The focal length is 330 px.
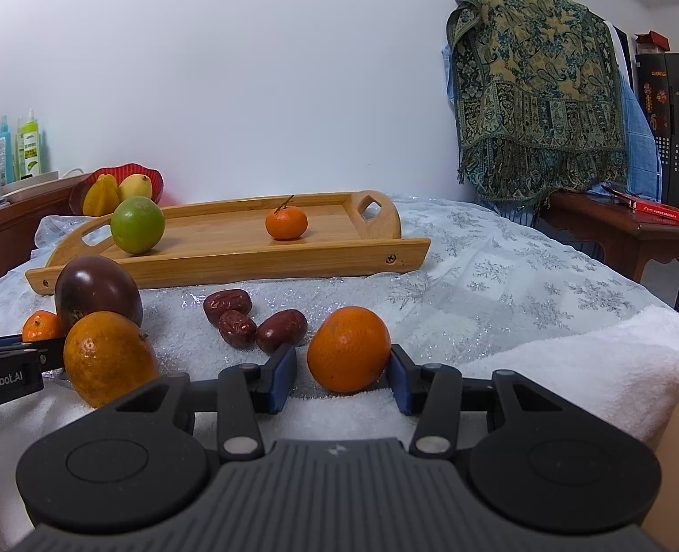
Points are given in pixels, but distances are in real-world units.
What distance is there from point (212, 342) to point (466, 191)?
790 millimetres

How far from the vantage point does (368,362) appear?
4.81 inches

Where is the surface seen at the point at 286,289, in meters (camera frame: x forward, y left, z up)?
(0.233, 0.038, -0.010)

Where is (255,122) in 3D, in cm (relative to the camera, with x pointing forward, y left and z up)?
(69.0, 19.6, 35.5)

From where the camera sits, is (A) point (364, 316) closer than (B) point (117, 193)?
Yes

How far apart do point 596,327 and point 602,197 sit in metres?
0.665

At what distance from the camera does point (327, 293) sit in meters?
0.228

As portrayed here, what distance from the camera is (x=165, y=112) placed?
2.118 feet

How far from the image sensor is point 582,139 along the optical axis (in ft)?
2.069

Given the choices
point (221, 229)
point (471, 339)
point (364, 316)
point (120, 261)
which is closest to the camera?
point (364, 316)

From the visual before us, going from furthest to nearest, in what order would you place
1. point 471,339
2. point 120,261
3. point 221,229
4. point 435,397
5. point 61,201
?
point 61,201 > point 221,229 > point 120,261 > point 471,339 > point 435,397

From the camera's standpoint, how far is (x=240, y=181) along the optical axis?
2.420 feet

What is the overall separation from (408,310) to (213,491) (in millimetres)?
179

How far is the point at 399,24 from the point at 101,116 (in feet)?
2.596

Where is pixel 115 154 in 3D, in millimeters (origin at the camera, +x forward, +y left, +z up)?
(660, 575, 310)

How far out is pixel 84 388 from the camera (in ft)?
0.355

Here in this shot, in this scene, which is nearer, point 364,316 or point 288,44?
point 364,316

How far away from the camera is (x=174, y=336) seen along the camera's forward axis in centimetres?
18.5

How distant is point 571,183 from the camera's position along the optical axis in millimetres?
634

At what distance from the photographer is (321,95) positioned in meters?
0.682

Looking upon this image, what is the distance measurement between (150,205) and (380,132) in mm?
594

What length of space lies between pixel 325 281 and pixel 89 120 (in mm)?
853

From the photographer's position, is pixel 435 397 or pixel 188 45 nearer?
pixel 435 397
